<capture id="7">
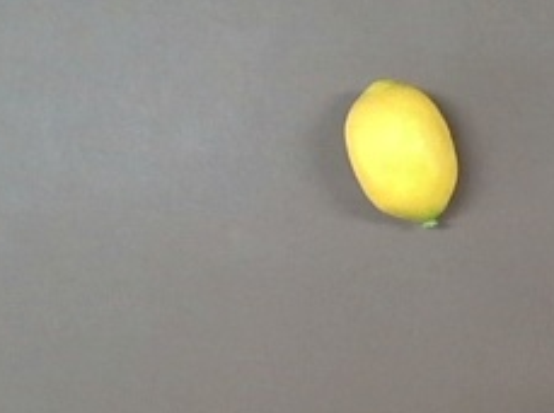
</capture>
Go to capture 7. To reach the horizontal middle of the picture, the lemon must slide left.
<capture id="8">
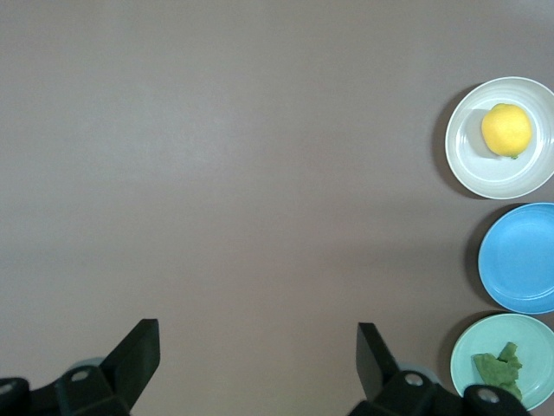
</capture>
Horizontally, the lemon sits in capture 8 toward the right.
